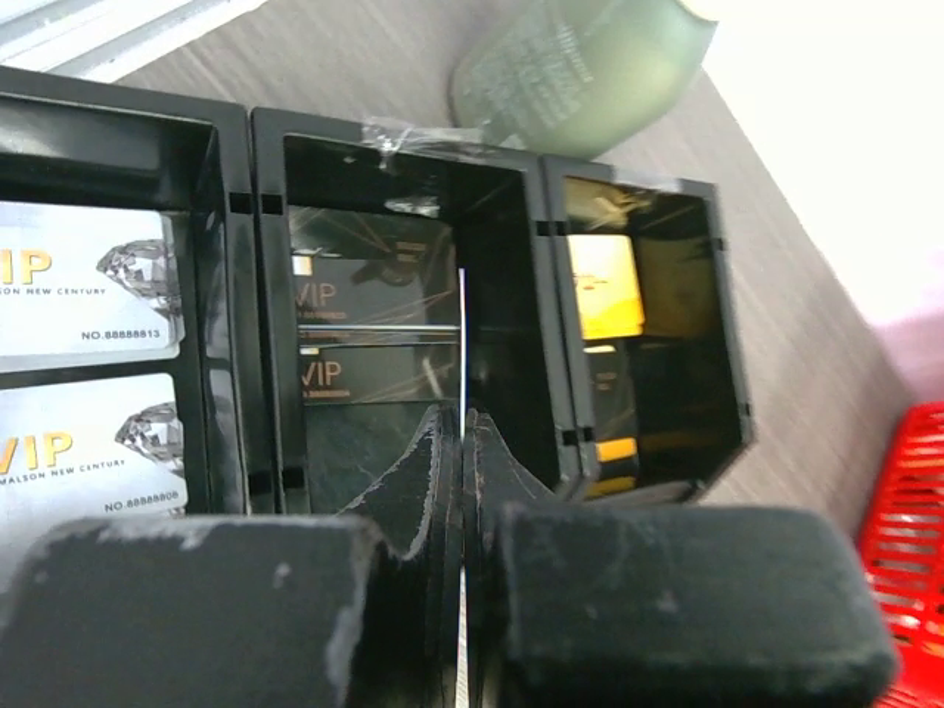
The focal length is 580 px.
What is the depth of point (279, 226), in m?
0.188
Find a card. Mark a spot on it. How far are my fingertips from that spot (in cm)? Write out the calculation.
Where the fingertips would meet: at (460, 428), depth ≈ 14.9 cm
Card: at (90, 286), depth ≈ 20.8 cm
Forward = object depth − fingertip depth = 20.8 − 14.9 = 5.9 cm
Right of the fingertips ≈ -13.5 cm
Down from the fingertips ≈ -4.4 cm
Distance = √(forward² + right² + down²) = √(5.9² + (-13.5)² + (-4.4)²) = 15.4 cm
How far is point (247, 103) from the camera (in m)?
0.268
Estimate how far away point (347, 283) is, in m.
0.256
